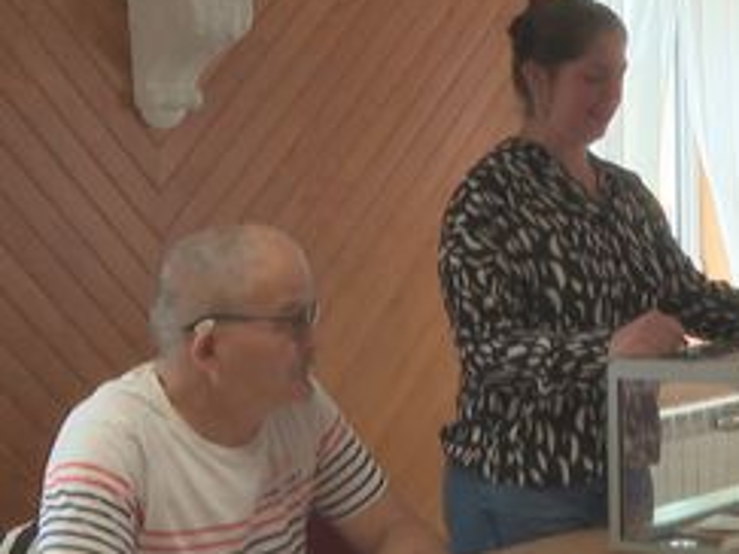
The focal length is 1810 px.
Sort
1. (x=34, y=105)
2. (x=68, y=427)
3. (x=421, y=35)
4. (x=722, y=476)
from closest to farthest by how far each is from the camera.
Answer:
(x=68, y=427), (x=722, y=476), (x=34, y=105), (x=421, y=35)

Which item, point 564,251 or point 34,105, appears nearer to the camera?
point 564,251

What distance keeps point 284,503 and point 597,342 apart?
0.46 m

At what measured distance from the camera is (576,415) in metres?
2.62

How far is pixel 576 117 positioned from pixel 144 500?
970 millimetres

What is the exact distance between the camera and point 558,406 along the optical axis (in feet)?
8.61

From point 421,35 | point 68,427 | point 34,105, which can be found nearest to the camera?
point 68,427

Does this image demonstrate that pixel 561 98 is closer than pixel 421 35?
Yes

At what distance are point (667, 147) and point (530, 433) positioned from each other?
10.0 ft

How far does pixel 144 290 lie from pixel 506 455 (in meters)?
1.63

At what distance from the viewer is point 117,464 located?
2.08 m

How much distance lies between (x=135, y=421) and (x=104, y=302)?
194 cm

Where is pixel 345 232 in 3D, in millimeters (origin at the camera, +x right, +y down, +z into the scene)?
(-59, -111, 4546)

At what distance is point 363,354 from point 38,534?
255 centimetres

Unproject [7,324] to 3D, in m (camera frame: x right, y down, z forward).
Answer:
(-0.75, 0.10, 3.86)

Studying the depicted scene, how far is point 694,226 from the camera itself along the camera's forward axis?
18.4ft

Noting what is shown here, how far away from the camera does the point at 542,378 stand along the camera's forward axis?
8.01 feet

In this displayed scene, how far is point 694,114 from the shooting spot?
5.60m

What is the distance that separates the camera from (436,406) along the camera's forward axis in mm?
4810

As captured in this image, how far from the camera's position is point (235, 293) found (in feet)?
7.02

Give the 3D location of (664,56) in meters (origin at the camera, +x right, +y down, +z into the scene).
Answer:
(0.90, -0.68, 5.46)

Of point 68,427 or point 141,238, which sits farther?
point 141,238

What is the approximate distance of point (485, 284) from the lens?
8.38ft
